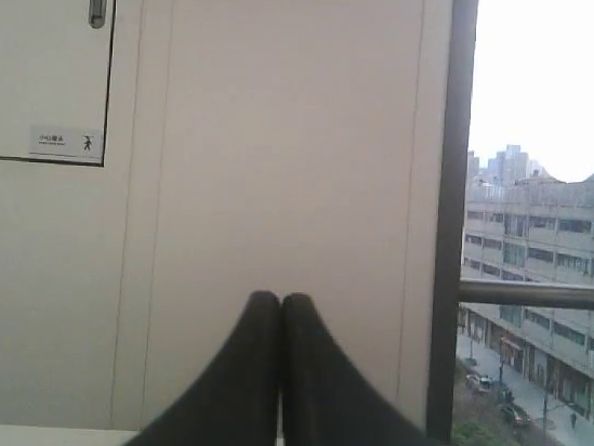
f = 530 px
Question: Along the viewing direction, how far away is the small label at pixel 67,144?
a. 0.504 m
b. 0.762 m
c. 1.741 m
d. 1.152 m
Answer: b

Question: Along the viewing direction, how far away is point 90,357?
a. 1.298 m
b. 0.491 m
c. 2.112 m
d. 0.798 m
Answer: d

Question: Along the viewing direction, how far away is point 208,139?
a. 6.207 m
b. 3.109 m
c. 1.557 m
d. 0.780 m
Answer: d

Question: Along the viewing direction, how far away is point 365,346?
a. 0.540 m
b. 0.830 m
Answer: b

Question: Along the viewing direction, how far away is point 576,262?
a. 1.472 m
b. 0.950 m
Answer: b

